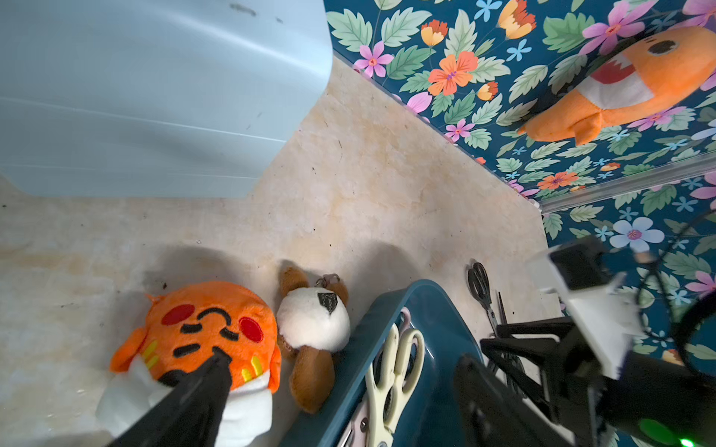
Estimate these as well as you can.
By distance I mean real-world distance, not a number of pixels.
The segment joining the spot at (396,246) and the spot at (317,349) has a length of 18cm.
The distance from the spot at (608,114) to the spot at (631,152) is 36cm.
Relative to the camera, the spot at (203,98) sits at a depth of 11cm.
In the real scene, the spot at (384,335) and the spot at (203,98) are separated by 20cm, point to point.
